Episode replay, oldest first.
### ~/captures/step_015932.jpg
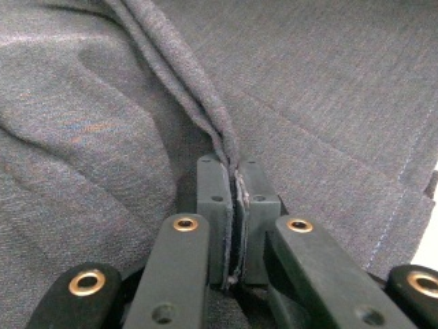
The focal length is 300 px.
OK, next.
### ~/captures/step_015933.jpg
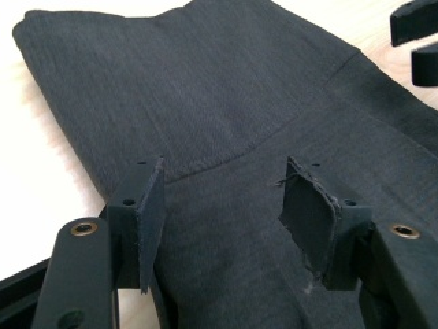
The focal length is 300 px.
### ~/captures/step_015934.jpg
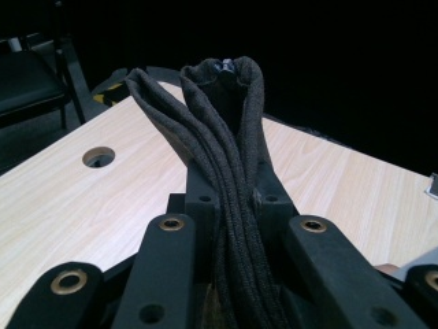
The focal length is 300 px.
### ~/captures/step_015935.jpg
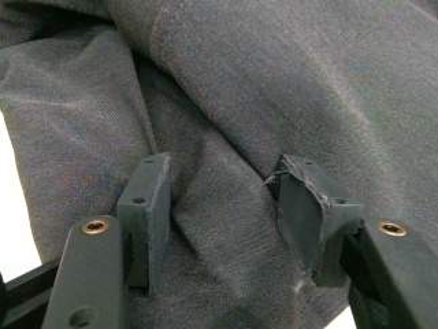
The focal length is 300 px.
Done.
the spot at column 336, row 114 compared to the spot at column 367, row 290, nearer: spot at column 367, row 290
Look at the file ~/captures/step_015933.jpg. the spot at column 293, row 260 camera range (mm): 143
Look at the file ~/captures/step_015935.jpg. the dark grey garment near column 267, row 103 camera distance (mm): 97
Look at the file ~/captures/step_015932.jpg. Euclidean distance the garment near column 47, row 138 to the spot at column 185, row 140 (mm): 49
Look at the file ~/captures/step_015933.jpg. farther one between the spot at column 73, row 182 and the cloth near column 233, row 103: cloth near column 233, row 103
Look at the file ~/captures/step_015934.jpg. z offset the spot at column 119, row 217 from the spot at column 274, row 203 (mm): 290
